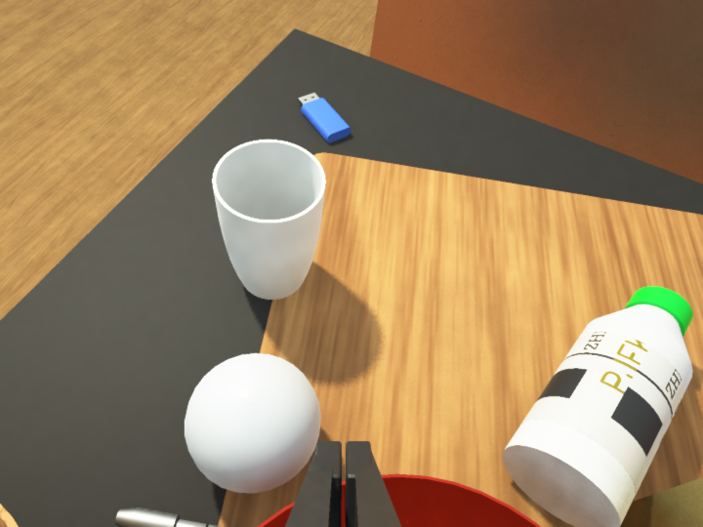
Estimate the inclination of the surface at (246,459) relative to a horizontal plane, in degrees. 49
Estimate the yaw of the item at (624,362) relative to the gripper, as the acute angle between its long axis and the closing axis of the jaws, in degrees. 49
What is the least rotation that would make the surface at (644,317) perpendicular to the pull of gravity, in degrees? 36
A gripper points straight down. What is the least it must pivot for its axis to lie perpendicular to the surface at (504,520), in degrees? 73
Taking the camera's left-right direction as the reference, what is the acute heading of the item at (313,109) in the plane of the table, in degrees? 56
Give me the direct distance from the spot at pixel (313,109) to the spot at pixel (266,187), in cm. 12.1
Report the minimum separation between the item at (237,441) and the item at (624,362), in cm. 8.3
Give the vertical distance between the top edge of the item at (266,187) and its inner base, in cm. 7.5
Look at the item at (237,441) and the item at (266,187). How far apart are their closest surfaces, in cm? 4.2
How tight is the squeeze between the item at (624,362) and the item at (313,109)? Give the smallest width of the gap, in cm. 20.0
